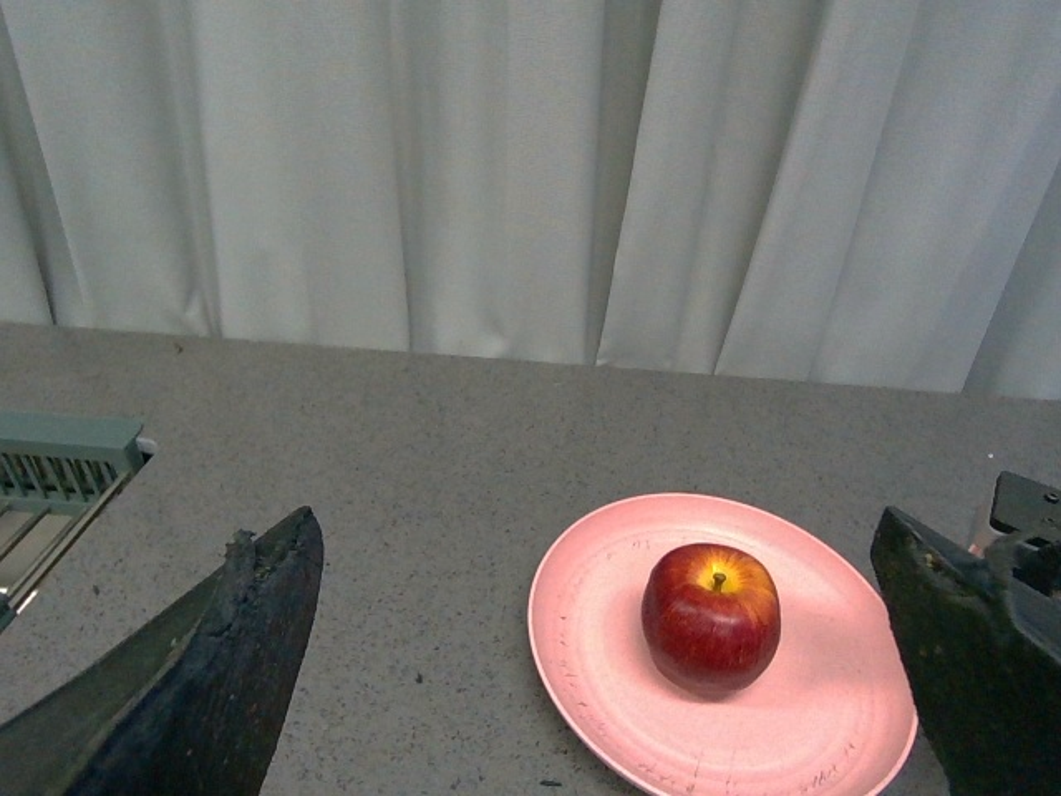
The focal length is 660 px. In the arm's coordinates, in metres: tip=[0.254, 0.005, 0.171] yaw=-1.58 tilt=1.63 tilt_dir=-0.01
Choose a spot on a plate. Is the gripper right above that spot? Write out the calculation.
Plate: at (597, 665)
Where the gripper would land: below the picture
Gap right in the picture ≈ 0.037 m
Gap up in the picture ≈ 0.202 m
Picture right, in the arm's axes = (cos(yaw), sin(yaw)) = (cos(-1.58), sin(-1.58)) = (-0.009, -1.000)
Picture up, in the arm's axes = (-sin(yaw), cos(yaw)) = (1.000, -0.009)
Move = gap right × picture right + gap up × picture up = 0.037 × (-0.009, -1.000) + 0.202 × (1.000, -0.009) = (0.202, -0.039) m
Target = tip + move = (0.254, 0.005) + (0.202, -0.039) = (0.456, -0.034) m
Distance to move = √(0.202² + (-0.039)²) = 0.206 m
Lined up (within 0.02 m)? 0.206 ≥ 0.02, so no
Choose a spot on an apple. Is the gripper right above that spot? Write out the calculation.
Apple: at (712, 619)
Where the gripper would land: below the picture
Gap right in the picture ≈ 0.091 m
Gap up in the picture ≈ 0.179 m
Picture right, in the arm's axes = (cos(yaw), sin(yaw)) = (cos(-1.58), sin(-1.58)) = (-0.009, -1.000)
Picture up, in the arm's axes = (-sin(yaw), cos(yaw)) = (1.000, -0.009)
Move = gap right × picture right + gap up × picture up = 0.091 × (-0.009, -1.000) + 0.179 × (1.000, -0.009) = (0.178, -0.093) m
Target = tip + move = (0.254, 0.005) + (0.178, -0.093) = (0.432, -0.088) m
Distance to move = √(0.178² + (-0.093)²) = 0.201 m
Lined up (within 0.02 m)? 0.201 ≥ 0.02, so no
